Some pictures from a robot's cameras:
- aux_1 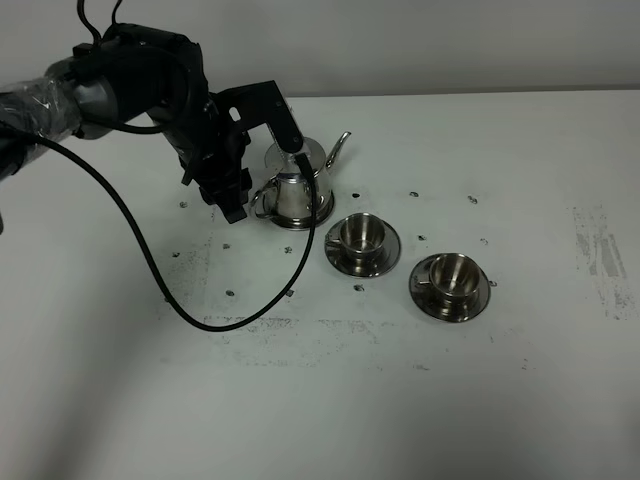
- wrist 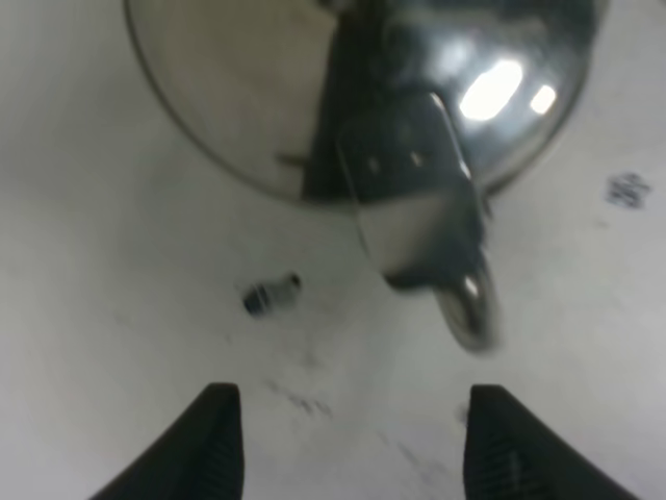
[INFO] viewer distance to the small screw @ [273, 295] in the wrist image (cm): 19.9
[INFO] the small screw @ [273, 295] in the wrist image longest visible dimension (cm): 2.0
